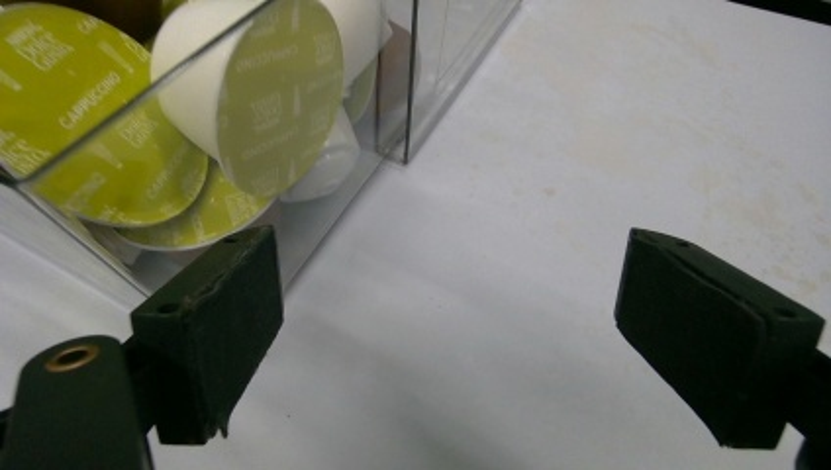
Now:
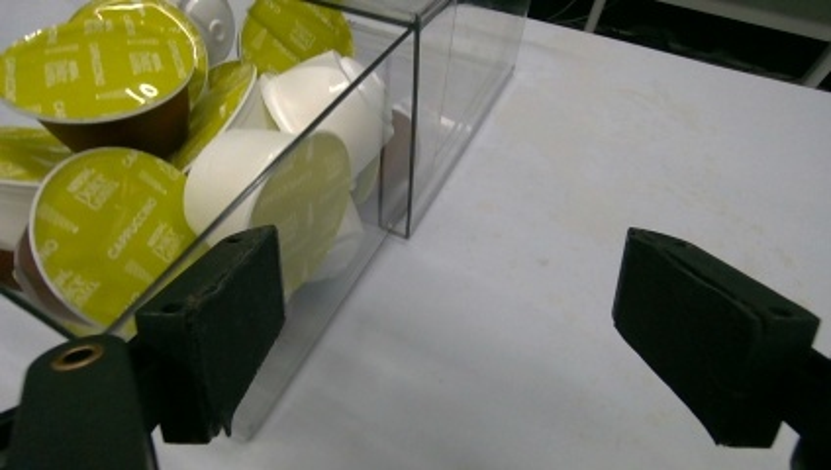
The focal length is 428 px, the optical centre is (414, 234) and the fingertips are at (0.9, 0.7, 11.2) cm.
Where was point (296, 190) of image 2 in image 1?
[280, 65]
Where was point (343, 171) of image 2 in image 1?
[335, 60]
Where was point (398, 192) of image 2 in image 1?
[396, 117]
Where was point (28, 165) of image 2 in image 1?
out of view
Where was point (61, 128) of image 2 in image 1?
out of view
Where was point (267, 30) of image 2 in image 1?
out of view
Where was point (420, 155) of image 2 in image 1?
[419, 83]
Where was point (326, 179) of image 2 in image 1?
[315, 62]
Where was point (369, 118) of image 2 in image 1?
[365, 8]
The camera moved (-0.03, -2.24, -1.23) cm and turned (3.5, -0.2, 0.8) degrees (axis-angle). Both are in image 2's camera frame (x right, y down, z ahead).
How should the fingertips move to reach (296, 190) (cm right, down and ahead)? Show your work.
Same point in image 1: (280, 65)
Lens distortion: small
Corrected for the turn = (280, 65) rotated by (-3.5, 0.2, -0.8) degrees = (282, 97)
Shift in y = 97 - 190 = -93 px
Pixels from centre = 97 - 234 = -137 px
Depth = (focal length * move down - pixels from centre * move ahead) / shift = (428 * (-2.24) - (-137) * (-1.23)) / (-93) = (-958.72 - 168.51) / (-93) = -1127.23 / (-93) = 12.1 cm
Right of the camera = (x - centre x) * depth / focal length = (296 - 414) * 12.1 / 428 = -3.3 cm
Down from the camera = (y - centre y) * depth / focal length = (190 - 234) * 12.1 / 428 = -1.2 cm
From the fingertips = (right, down, depth) - fingertips = (-3.3, -1.2, 12.1) - (0.9, 0.7, 11.2) = (-4.2, -1.9, 0.9) cm
Would closing now pinch that exact spot? no
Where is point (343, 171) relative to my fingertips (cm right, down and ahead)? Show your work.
Same point in image 1: (335, 60)
Lens distortion: small
Corrected for the turn = (335, 60) rotated by (-3.5, 0.2, -0.8) degrees = (336, 91)
Shift in y = 91 - 171 = -80 px
Pixels from centre = 91 - 234 = -143 px
Depth = (focal length * move down - pixels from centre * move ahead) / shift = (428 * (-2.24) - (-143) * (-1.23)) / (-80) = (-958.72 - 175.89) / (-80) = -1134.61 / (-80) = 14.2 cm
Right of the camera = (x - centre x) * depth / focal length = (343 - 414) * 14.2 / 428 = -2.4 cm
Down from the camera = (y - centre y) * depth / focal length = (171 - 234) * 14.2 / 428 = -2.1 cm
From the fingertips = (right, down, depth) - fingertips = (-2.4, -2.1, 14.2) - (0.9, 0.7, 11.2) = (-3.3, -2.8, 3.0) cm
Would closing now pinch that exact spot? no
